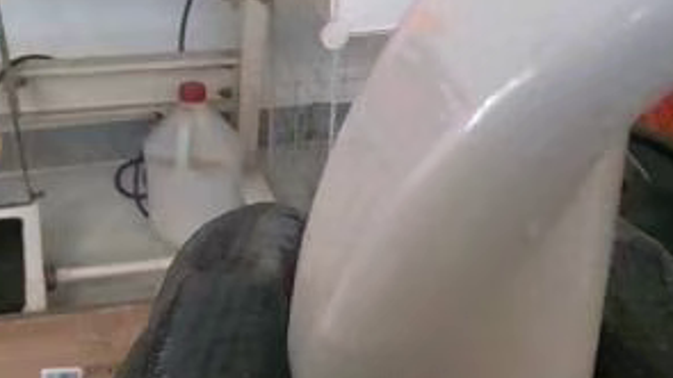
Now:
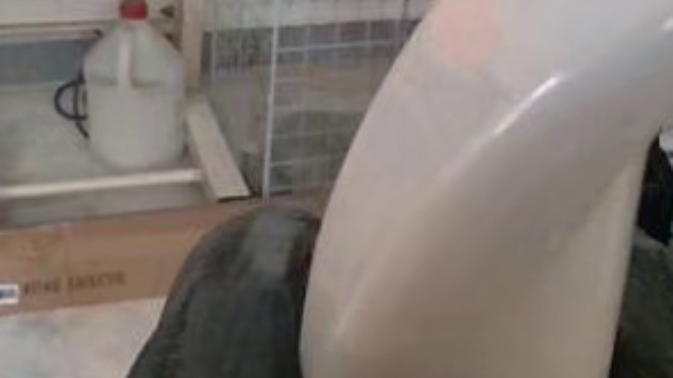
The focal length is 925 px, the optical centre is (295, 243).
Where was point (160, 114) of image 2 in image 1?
[218, 193]
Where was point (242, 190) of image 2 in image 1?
hidden
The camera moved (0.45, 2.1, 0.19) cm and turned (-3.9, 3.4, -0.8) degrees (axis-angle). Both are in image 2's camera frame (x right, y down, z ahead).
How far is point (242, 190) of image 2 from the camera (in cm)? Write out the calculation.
Same point in image 1: hidden, so can't triangulate
Depth by eye: about 129.5 cm
